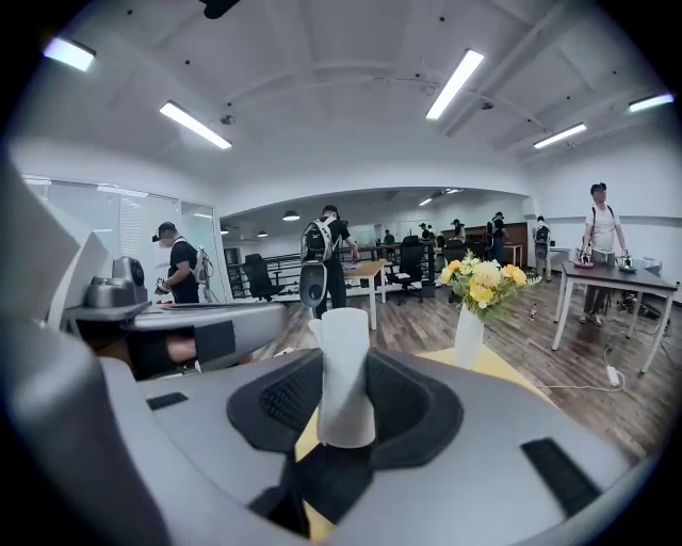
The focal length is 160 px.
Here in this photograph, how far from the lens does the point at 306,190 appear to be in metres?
2.892

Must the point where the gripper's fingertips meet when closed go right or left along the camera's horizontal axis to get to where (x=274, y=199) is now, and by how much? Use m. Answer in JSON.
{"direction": "left", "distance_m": 1.369}

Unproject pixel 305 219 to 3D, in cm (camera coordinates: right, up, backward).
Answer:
(-124.7, 173.6, -505.3)

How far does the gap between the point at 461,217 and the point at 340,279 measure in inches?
208.62

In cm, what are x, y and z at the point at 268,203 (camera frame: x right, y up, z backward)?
(-151.6, 139.1, -293.6)

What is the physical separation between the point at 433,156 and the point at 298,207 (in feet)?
13.193

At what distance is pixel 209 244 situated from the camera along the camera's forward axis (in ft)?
9.435

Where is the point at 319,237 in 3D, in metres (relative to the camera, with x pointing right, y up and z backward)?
(-0.239, 0.344, -1.552)

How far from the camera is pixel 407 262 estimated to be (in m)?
2.711

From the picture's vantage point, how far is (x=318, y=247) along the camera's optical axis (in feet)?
5.146

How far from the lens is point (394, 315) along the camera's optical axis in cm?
222.0

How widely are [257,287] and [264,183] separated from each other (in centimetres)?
208.2

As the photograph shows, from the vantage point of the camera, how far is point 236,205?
9.672ft

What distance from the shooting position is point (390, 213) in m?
4.917

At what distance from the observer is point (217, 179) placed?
2.824m

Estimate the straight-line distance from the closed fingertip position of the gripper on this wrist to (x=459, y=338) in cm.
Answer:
40.3

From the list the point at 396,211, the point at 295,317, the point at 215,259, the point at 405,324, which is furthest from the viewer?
the point at 396,211

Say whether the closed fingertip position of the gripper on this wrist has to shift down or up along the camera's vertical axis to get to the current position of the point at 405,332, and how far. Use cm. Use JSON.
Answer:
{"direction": "down", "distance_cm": 64.3}

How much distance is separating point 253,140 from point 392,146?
9.537 feet

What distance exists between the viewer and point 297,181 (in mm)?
2865

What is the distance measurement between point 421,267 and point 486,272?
2.489 m

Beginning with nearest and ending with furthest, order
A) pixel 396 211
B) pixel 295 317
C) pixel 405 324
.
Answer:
1. pixel 405 324
2. pixel 295 317
3. pixel 396 211

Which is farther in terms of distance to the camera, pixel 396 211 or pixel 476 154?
pixel 396 211

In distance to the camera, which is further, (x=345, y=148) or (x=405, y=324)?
(x=345, y=148)

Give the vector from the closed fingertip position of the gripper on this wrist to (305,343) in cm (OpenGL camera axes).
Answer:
(-43.9, -77.8, -166.5)

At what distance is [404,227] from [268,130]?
176.74 inches

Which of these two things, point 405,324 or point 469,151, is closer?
point 405,324
